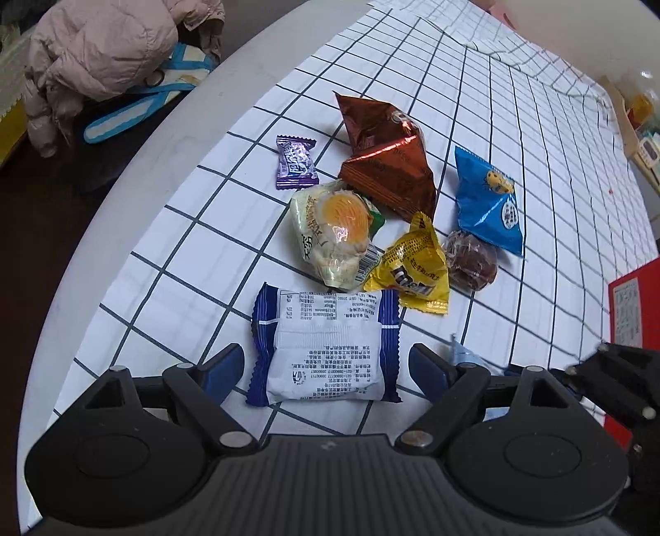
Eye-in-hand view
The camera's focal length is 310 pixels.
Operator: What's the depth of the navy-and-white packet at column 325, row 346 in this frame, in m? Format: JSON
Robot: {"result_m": 0.157}
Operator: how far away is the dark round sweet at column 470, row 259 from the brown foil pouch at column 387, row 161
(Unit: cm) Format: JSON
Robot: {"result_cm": 8.4}
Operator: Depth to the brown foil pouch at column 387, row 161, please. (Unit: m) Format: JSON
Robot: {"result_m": 0.173}
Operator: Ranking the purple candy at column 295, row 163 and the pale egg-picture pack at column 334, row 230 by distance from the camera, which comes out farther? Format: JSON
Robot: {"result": "purple candy"}
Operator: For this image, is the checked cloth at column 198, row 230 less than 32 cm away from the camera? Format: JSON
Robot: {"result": true}
